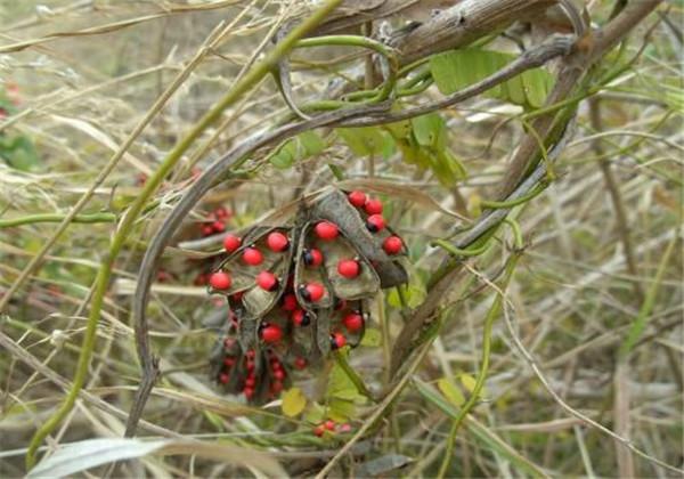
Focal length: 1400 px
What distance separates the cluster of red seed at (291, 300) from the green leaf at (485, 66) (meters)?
0.093
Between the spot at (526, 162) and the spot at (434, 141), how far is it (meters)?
0.031
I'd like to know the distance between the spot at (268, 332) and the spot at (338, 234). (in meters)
0.034
